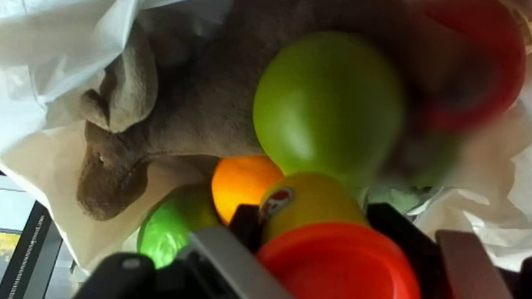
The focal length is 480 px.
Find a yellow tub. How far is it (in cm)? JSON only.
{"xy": [331, 265], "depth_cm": 12.3}
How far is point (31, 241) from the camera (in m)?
1.224
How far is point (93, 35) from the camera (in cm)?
20.8
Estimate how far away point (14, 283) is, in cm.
113.2
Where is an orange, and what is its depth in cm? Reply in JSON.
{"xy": [245, 183], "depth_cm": 26.8}
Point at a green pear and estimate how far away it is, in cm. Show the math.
Position in the image: (328, 102)
Endpoints: (261, 77), (394, 141)
Apparent size = √((394 - 261)² + (141 - 77)²) = 148 px
Actual size ≈ 6.3 cm
Depth = focal length · actual size / apparent size = 480 · 6.3 / 148 = 20.4 cm
